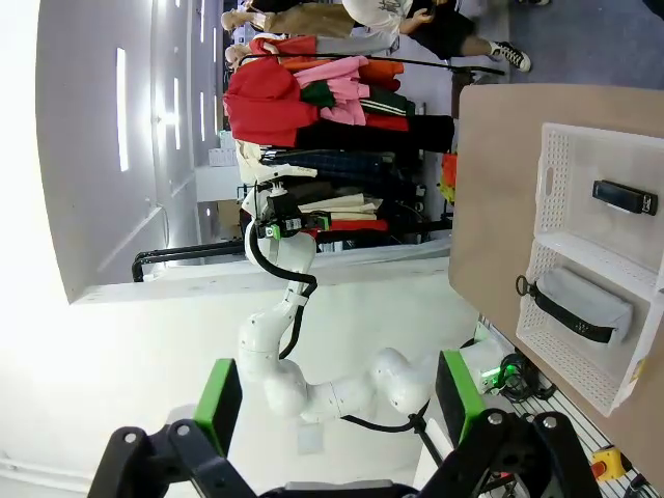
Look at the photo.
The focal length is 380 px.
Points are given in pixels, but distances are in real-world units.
Distance of the point at 422,93 relative to the point at 299,82?
Answer:
172 centimetres
Which has the larger depth value, the point at 439,214 or the point at 488,154?
Answer:
The point at 439,214
the point at 363,91 or the point at 473,180 nearer to camera
Answer:
The point at 473,180
Which one is farther, camera-wise: the point at 422,93 or the point at 299,82?
Answer:
The point at 422,93
